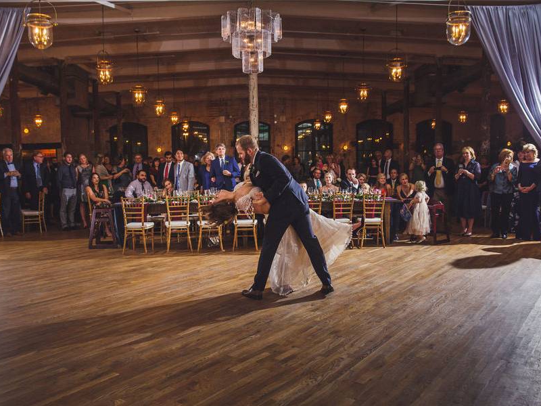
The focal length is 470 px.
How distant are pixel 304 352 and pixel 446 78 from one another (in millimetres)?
13420

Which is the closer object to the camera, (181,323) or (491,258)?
(181,323)

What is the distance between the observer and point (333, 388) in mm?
2588

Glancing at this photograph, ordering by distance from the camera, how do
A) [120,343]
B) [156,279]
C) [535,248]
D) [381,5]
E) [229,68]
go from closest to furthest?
1. [120,343]
2. [156,279]
3. [535,248]
4. [381,5]
5. [229,68]

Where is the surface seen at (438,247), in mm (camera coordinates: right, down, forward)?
(2615, 700, 7243)

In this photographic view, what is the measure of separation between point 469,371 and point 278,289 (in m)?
2.12

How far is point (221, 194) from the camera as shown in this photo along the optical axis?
423 centimetres

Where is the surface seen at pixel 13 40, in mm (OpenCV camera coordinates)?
(-3711, -2352, 6796)

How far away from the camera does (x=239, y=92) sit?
19.7m

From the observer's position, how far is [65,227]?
34.2 ft

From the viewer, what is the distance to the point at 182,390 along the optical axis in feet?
8.48

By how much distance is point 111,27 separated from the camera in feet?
37.0

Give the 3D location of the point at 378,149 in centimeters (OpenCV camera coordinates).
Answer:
(473, -236, 2042)

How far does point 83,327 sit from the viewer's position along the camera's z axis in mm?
3709

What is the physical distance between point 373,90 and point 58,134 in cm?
1326

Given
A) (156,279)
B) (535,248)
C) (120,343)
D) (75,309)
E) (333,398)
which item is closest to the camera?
(333,398)

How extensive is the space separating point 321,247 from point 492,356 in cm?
195

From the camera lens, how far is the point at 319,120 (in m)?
17.0

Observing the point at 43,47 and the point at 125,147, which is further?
the point at 125,147

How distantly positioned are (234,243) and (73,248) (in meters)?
2.71

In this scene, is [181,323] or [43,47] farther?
[43,47]

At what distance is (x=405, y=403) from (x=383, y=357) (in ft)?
1.97

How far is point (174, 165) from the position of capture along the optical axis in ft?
29.8
